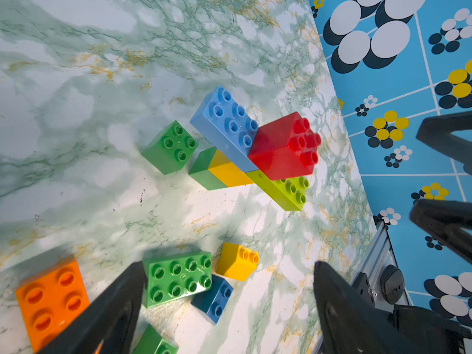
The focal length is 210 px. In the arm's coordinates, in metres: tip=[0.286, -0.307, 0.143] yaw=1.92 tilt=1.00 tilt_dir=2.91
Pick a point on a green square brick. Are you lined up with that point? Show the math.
Green square brick: pixel (199, 172)
Where the gripper would land if lowered straight down: (131, 251)
Gap right in the picture ≈ 0.052 m
Gap up in the picture ≈ 0.070 m
Picture right, in the arm's axes = (cos(yaw), sin(yaw)) = (cos(1.92), sin(1.92)) = (-0.342, 0.940)
Picture up, in the arm's axes = (-sin(yaw), cos(yaw)) = (-0.940, -0.342)
Move = gap right × picture right + gap up × picture up = 0.052 × (-0.342, 0.940) + 0.070 × (-0.940, -0.342) = (-0.084, 0.025) m
Goal = tip + move = (0.286, -0.307) + (-0.084, 0.025) = (0.202, -0.282) m
Length of the move = √((-0.084)² + 0.025²) = 0.088 m
Lined up (within 0.02 m)? 0.088 ≥ 0.02, so no
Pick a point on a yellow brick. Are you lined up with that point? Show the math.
Yellow brick: pixel (239, 259)
Where the gripper would land if lowered straight down: (131, 251)
Gap right in the picture ≈ 0.101 m
Gap up in the picture ≈ -0.011 m
Picture right, in the arm's axes = (cos(yaw), sin(yaw)) = (cos(1.92), sin(1.92)) = (-0.342, 0.940)
Picture up, in the arm's axes = (-sin(yaw), cos(yaw)) = (-0.940, -0.342)
Move = gap right × picture right + gap up × picture up = 0.101 × (-0.342, 0.940) + (-0.011) × (-0.940, -0.342) = (-0.024, 0.099) m
Goal = tip + move = (0.286, -0.307) + (-0.024, 0.099) = (0.262, -0.208) m
Length of the move = √((-0.024)² + 0.099²) = 0.102 m
Lined up (within 0.02 m)? 0.102 ≥ 0.02, so no
